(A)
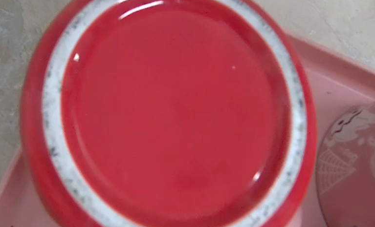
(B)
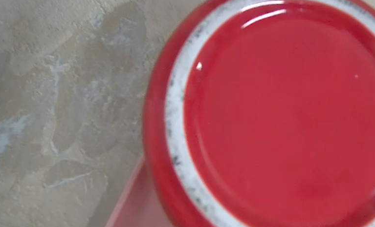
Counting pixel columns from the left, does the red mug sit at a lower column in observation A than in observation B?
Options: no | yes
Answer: yes
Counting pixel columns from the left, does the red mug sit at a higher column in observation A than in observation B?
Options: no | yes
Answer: no
